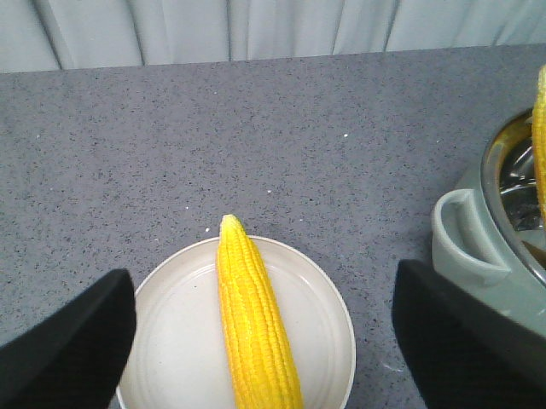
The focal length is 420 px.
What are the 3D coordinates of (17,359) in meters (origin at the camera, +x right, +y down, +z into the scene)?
(-0.042, 0.030, 0.073)

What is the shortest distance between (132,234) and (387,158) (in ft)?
0.989

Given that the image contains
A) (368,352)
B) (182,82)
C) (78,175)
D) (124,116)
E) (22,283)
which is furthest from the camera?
(182,82)

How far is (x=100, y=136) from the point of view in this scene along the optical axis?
0.519 m

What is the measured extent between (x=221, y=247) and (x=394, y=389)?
18.4cm

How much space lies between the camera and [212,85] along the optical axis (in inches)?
22.84

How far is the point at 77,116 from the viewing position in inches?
21.26

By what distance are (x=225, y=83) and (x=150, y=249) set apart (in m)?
0.269

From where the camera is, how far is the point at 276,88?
0.580 meters

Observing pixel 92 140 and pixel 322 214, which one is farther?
pixel 92 140

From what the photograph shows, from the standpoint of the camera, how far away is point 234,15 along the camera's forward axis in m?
0.580

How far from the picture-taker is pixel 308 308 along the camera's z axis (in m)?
0.375

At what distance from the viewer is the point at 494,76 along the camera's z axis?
600 mm

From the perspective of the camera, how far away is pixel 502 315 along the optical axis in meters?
0.084

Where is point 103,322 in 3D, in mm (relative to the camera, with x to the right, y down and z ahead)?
(-35, 30, 93)

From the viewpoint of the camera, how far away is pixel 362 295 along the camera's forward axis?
392mm

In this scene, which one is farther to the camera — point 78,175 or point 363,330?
point 78,175

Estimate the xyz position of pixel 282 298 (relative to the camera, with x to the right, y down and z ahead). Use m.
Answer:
(0.019, 0.100, 0.380)

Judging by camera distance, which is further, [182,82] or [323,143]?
[182,82]

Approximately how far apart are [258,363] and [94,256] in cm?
20.2

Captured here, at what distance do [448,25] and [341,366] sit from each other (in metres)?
0.525

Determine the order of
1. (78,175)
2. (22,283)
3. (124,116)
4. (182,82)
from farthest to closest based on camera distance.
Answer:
(182,82) → (124,116) → (78,175) → (22,283)

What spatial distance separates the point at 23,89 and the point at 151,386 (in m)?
0.440
